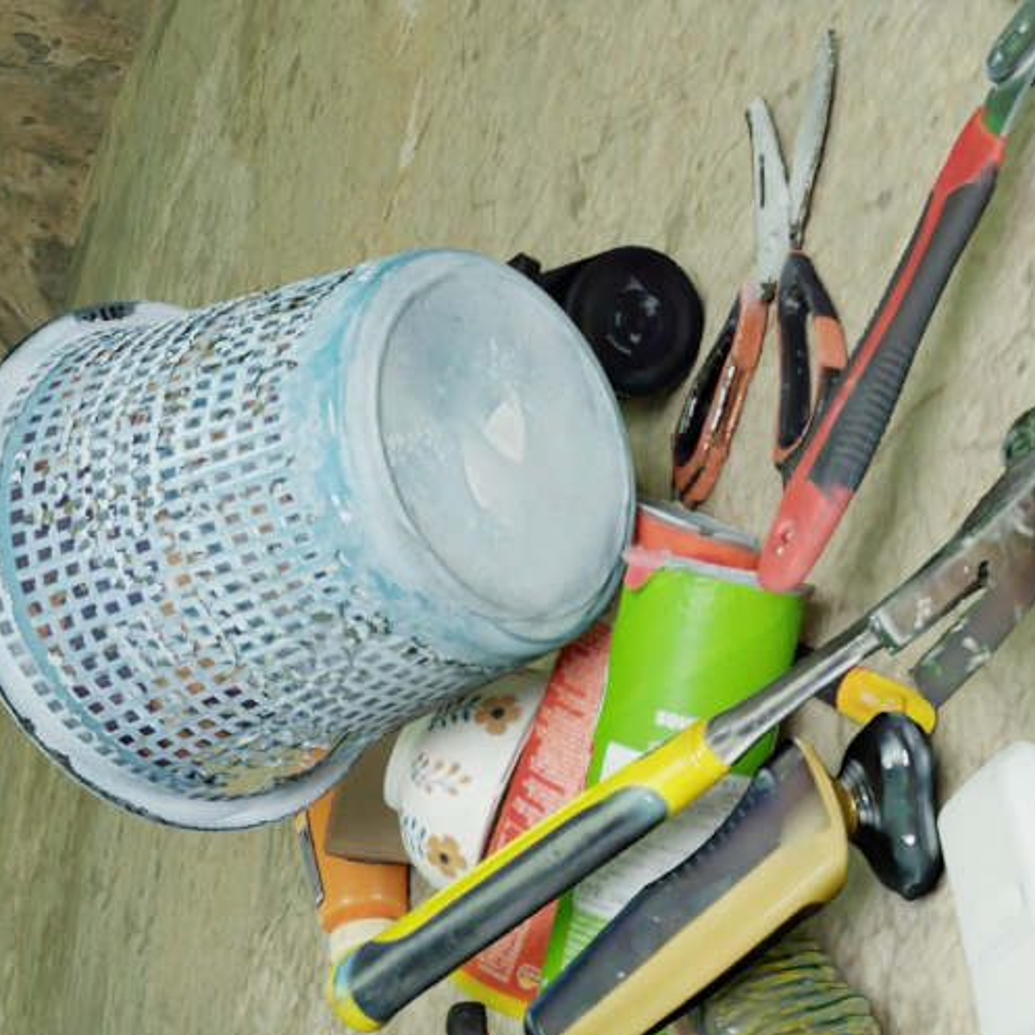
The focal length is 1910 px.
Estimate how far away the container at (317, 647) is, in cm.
117.5
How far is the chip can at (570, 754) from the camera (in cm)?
78.5
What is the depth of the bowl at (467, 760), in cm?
85.7
